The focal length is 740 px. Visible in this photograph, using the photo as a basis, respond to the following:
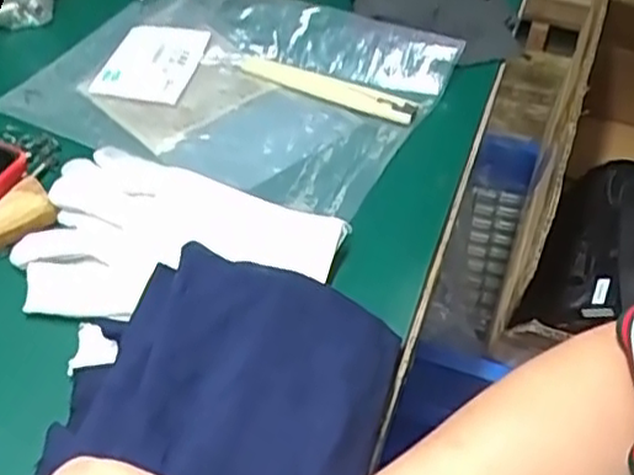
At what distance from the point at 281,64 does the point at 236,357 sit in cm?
26.1

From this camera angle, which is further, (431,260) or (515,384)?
(431,260)

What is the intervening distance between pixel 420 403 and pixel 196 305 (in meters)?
0.379

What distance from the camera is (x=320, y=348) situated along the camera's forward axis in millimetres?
333

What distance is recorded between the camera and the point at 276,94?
501 mm

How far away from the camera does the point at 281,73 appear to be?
1.670ft

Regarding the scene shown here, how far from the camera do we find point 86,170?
43.8 cm

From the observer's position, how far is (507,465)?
0.938 ft

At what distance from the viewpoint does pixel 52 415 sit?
1.107 ft

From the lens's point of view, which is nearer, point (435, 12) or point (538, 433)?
point (538, 433)

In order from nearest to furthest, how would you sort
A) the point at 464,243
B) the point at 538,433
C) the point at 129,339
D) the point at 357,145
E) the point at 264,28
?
1. the point at 538,433
2. the point at 129,339
3. the point at 357,145
4. the point at 264,28
5. the point at 464,243

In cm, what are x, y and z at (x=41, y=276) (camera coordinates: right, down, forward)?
(-14.1, 2.0, 37.8)

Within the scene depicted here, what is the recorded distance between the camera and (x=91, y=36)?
536 mm

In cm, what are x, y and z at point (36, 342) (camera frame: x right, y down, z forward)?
(-13.9, 5.2, 36.5)

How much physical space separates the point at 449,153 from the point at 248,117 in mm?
130

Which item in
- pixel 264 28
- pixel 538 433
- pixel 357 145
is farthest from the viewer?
pixel 264 28

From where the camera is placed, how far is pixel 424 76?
507 mm

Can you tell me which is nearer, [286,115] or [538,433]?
[538,433]

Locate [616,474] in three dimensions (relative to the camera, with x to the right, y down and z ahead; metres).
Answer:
(0.120, 0.095, 0.298)

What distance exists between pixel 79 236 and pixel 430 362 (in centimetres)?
34.6

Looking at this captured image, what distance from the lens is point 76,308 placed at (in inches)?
14.53

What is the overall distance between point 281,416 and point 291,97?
0.253 m

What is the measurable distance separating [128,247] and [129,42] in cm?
20.4
